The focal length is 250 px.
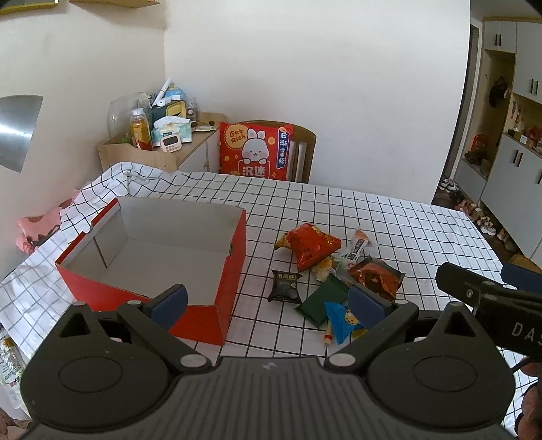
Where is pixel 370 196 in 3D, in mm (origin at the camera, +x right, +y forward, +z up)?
(304, 710, 85)

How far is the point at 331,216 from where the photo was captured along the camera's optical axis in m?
0.62

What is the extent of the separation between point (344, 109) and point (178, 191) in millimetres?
916

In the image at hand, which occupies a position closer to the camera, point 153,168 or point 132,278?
point 132,278

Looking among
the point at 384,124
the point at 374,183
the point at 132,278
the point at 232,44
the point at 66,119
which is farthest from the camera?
the point at 374,183

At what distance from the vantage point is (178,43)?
100.2 cm

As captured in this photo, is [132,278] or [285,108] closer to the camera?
[132,278]

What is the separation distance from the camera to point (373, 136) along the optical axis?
119.0cm

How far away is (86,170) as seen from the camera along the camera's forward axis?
2.376ft

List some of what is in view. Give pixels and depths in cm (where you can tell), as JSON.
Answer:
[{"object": "open red box", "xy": [234, 267]}, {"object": "desk", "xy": [390, 217], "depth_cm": 63.0}]

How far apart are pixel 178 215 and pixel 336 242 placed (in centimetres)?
30.9

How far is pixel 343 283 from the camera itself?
0.41 metres

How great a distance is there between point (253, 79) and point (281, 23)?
32.7 cm

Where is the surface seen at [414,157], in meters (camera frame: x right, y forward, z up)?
(0.813, 1.212, 0.378)

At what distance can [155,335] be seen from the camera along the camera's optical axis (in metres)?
0.07

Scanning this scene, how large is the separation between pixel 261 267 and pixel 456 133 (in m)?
3.16

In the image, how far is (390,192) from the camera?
135.3cm

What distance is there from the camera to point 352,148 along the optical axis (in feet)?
4.08
